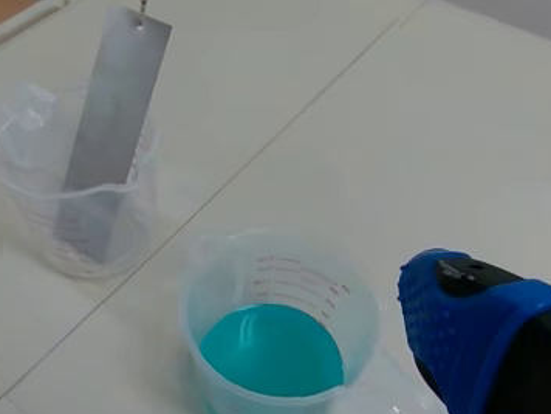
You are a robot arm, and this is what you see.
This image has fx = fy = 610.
Query: Please tell me the depth of pixel (171,143) as seen from the camera.
A. 465 mm B. 793 mm
Result: A.
Query: distance camera pixel (511,98)
A. 537 mm B. 260 mm C. 126 mm D. 61 mm
Result: A.
Query: Does pixel (197,14) or pixel (19,189) sit farther from the camera?
A. pixel (19,189) B. pixel (197,14)
Result: B.
Query: does pixel (499,90) exceed 1000 mm in distance from the camera
A. No B. Yes
Result: A.
Query: Estimate the camera's range to pixel (237,411).
A. 98 mm B. 291 mm C. 168 mm D. 57 mm
Result: B.
Query: Calculate the distance from pixel (499,90) to pixel (171,143).
A. 184 mm B. 120 mm C. 283 mm D. 78 mm
Result: C.
Query: Find the depth of pixel (68,5).
A. 573 mm B. 1487 mm C. 2394 mm D. 923 mm
Result: A.
